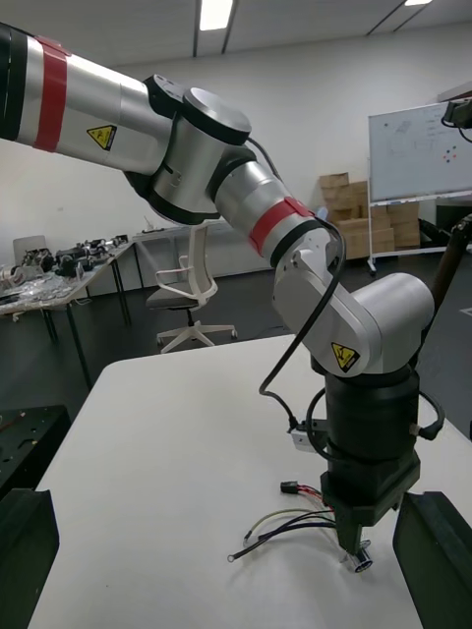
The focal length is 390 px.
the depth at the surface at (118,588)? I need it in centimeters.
approx. 46.5 cm

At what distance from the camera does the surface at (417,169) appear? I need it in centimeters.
approx. 421.9 cm

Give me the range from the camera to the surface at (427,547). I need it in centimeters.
approx. 8.3 cm

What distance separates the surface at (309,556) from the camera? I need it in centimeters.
approx. 46.9 cm

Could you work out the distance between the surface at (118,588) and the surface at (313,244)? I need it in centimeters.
approx. 46.5 cm

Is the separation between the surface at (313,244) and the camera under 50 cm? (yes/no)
yes

